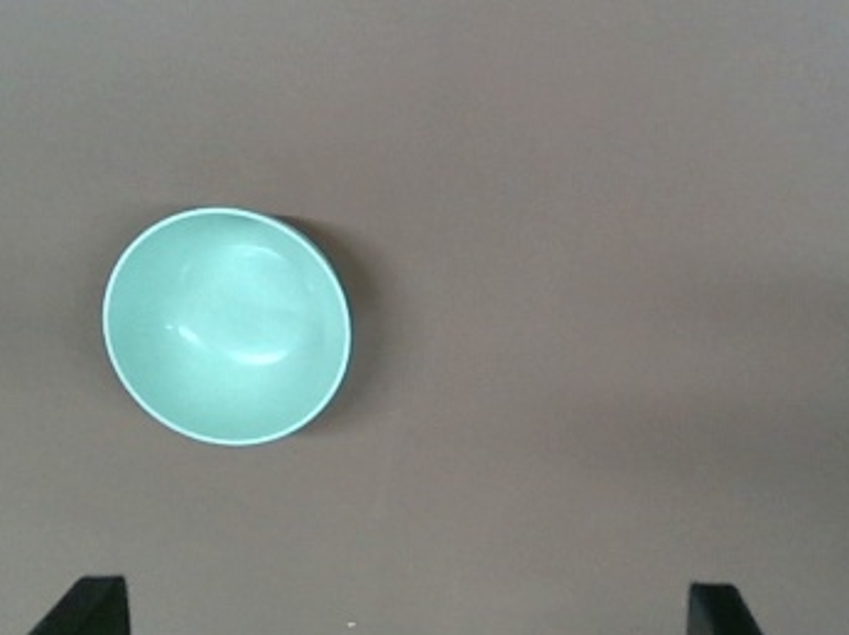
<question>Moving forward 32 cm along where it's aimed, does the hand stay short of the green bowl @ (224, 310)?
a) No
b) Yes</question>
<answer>b</answer>
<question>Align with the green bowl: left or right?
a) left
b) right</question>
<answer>a</answer>
